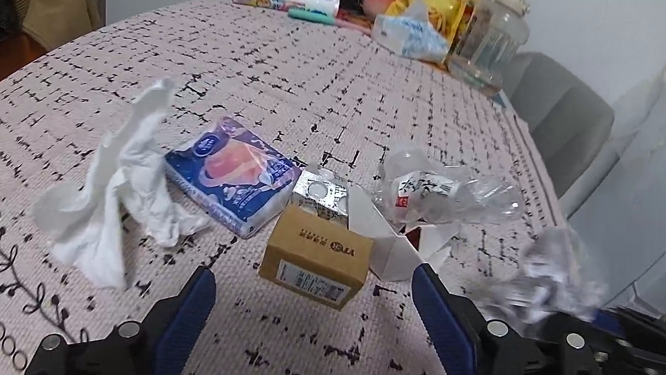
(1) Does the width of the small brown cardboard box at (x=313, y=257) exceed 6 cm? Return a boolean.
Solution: false
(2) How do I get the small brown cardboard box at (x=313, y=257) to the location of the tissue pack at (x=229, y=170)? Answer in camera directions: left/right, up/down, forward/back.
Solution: left: 4.6 cm, up: 3.9 cm, forward: 3.5 cm
